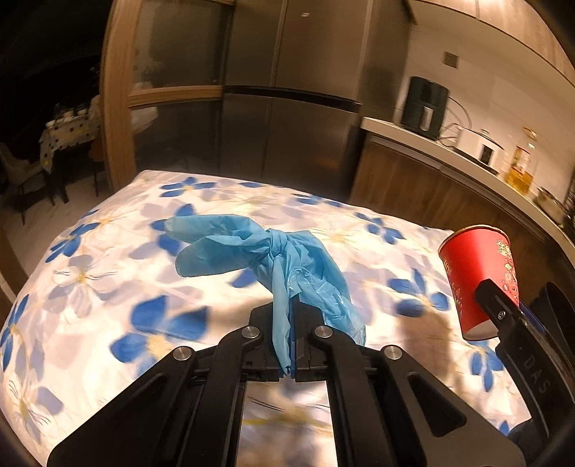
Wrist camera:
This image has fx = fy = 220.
which farther the flowered cloth at (108, 273) or pixel (293, 269)	the flowered cloth at (108, 273)
distance camera to the knotted blue glove at (266, 259)	12 cm
real distance the knotted blue glove at (266, 259) to pixel (328, 240)	19 cm
distance camera to pixel (116, 303)	16 cm
